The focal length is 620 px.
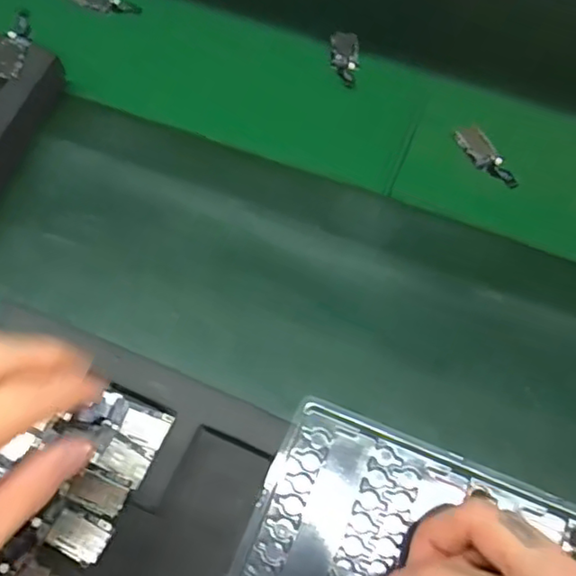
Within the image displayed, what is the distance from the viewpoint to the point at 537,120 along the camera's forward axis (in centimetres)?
46.1

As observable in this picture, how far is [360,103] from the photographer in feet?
1.555

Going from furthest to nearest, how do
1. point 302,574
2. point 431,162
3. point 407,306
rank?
1. point 431,162
2. point 407,306
3. point 302,574

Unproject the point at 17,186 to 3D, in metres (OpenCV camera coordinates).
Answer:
(-0.184, -0.069, 0.421)

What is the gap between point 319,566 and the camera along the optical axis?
11.94 inches

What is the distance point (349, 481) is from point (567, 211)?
250mm

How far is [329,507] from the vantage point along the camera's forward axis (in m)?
0.314

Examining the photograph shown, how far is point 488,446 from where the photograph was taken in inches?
14.27

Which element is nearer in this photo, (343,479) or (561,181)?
(343,479)

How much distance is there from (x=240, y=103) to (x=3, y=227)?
19.9 centimetres

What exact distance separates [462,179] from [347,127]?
0.094 m

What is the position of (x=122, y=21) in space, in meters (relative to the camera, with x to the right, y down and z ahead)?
(-0.137, -0.222, 0.513)

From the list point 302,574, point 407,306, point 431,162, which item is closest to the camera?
point 302,574

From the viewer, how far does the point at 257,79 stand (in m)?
0.490

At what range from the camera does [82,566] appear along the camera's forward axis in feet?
1.049

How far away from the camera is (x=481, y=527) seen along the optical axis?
0.868 ft

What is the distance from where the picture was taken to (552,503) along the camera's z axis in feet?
1.014

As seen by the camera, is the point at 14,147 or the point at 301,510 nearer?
the point at 301,510

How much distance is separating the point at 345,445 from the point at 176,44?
1.176 ft

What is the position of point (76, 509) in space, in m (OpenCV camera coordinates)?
(-0.113, 0.119, 0.330)

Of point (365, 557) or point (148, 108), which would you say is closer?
point (365, 557)

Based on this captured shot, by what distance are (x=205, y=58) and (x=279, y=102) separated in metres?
0.075

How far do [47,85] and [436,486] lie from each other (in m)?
0.364
